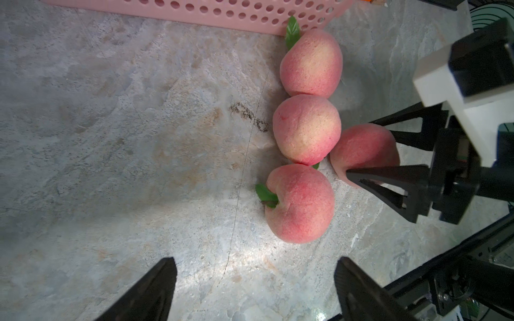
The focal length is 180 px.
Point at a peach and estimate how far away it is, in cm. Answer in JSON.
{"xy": [306, 117], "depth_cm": 18.5}
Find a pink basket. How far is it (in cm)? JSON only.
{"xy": [259, 16], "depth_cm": 21.8}
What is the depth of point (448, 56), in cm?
13.7
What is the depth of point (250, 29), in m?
0.235
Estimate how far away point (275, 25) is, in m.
0.235
